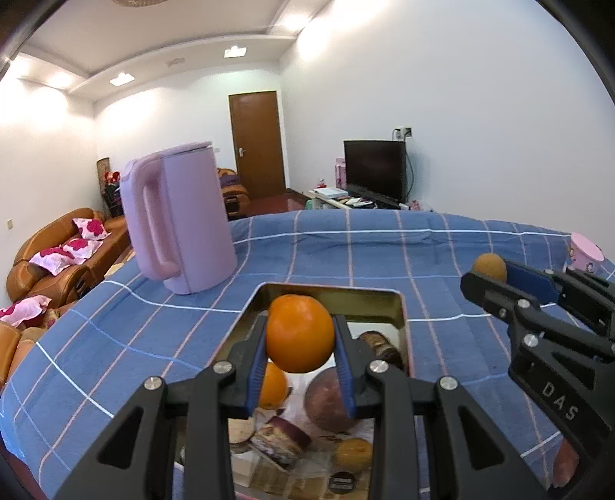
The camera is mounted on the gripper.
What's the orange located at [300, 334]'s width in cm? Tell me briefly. 3.1 centimeters wide.
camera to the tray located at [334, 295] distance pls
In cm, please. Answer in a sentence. It's about 23.7 centimeters away.
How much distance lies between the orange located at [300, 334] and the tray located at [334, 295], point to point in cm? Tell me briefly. Around 14.3 centimeters, point to point.
